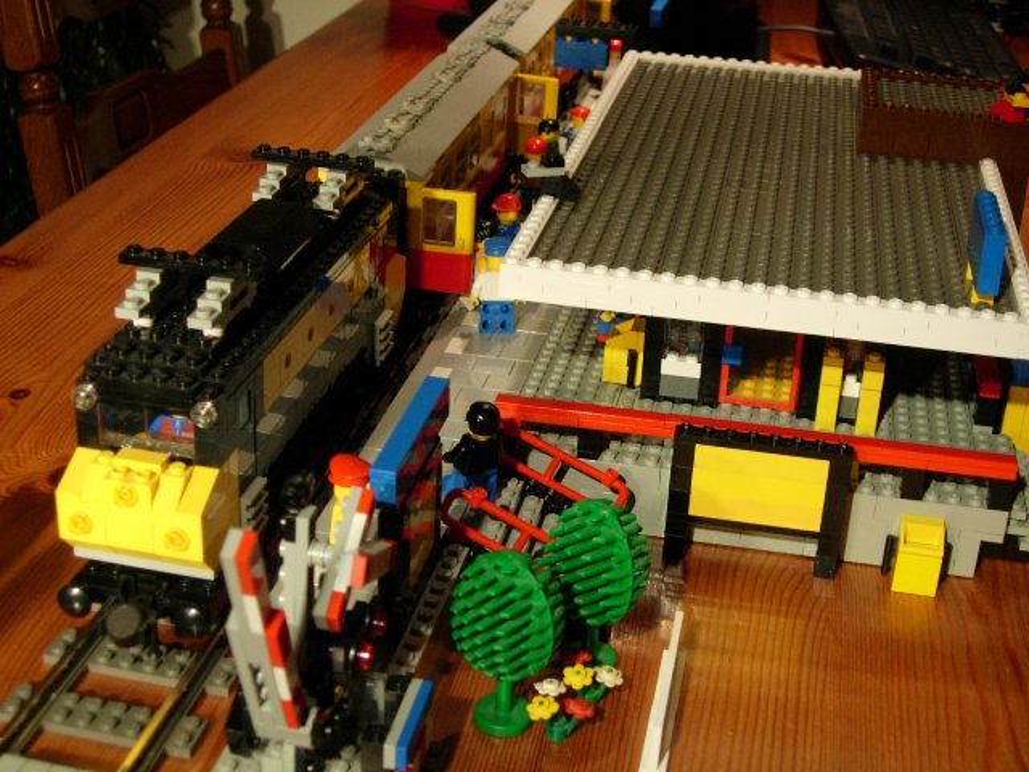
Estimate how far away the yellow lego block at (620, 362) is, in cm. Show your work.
Edge pixels: (628, 330), (628, 386)
Real size: about 2.4 cm
Size in the image = 386 - 330 = 56 px
Focal length: about 1510 px
Distance = focal length * real size / size in the image = 1510 * 2.4 / 56 = 64.7 cm
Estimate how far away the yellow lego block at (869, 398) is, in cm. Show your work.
Edge pixels: (876, 351), (864, 435)
Real size: about 3.4 cm
Size in the image = sqrt((876 - 864)^2 + (435 - 351)^2) = 85 px
Distance = focal length * real size / size in the image = 1510 * 3.4 / 85 = 60.4 cm
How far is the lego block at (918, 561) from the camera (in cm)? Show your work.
Edge pixels: (925, 516), (913, 595)
Real size: about 2.9 cm
Size in the image = sqrt((925 - 913)^2 + (595 - 516)^2) = 80 px
Distance = focal length * real size / size in the image = 1510 * 2.9 / 80 = 54.7 cm
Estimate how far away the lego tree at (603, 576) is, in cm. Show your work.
Edge pixels: (595, 500), (595, 653)
Real size: about 5.0 cm
Size in the image = 653 - 500 = 153 px
Distance = focal length * real size / size in the image = 1510 * 5.0 / 153 = 49.3 cm
